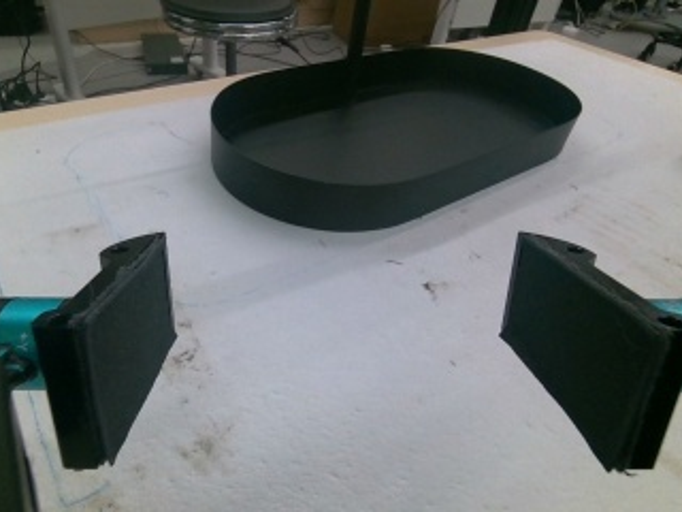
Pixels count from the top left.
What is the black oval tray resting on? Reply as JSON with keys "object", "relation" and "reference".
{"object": "black oval tray", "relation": "on", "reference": "white table surface"}
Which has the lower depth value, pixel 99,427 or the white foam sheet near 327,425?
pixel 99,427
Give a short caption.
Robot gripper facing a black oval tray
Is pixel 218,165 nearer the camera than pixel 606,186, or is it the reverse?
pixel 218,165
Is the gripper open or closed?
Wide open
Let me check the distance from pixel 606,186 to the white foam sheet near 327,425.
approx. 0.271 m
